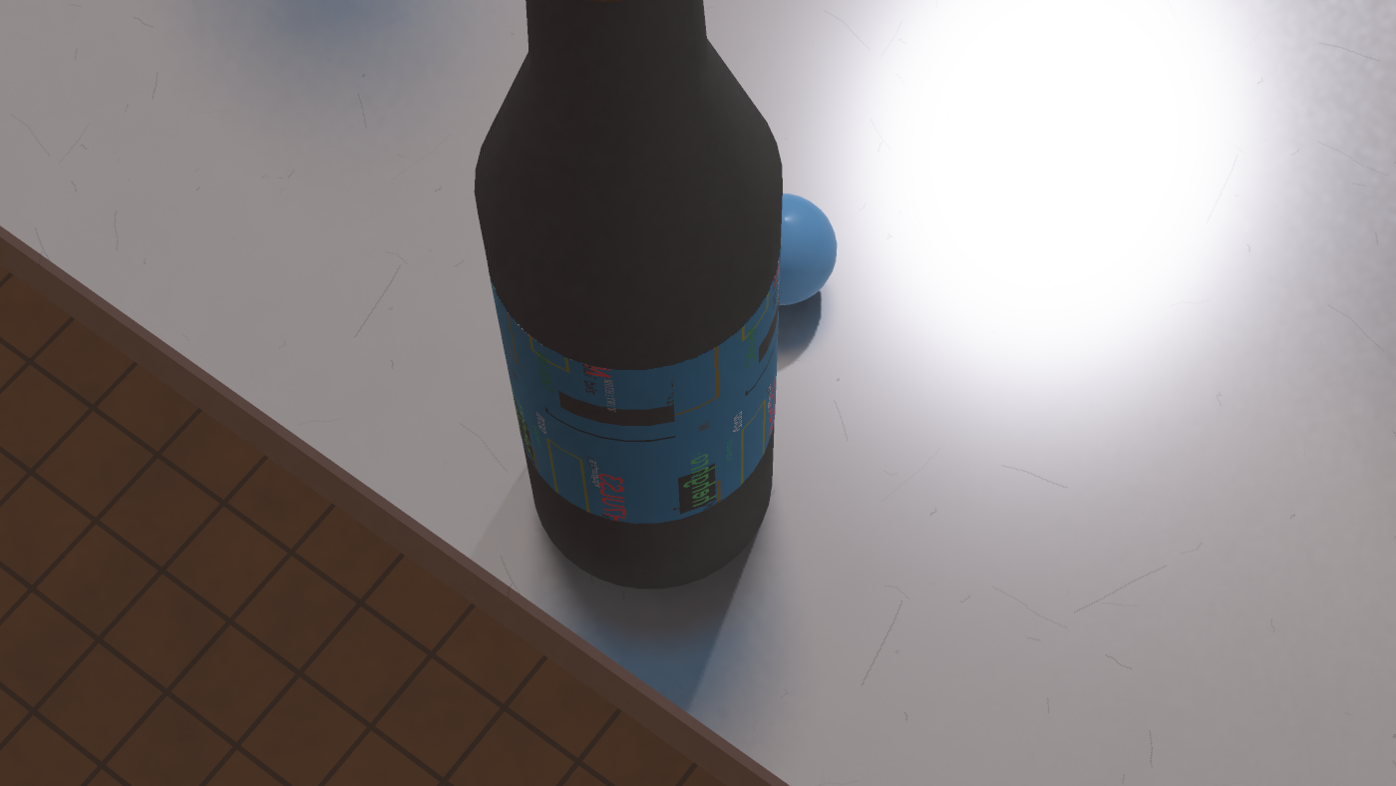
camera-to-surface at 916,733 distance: 523 millimetres
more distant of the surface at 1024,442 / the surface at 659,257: the surface at 1024,442
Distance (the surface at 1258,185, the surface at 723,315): 219 millimetres
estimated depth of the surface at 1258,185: 590 millimetres
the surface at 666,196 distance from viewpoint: 400 millimetres
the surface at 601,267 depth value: 410 millimetres
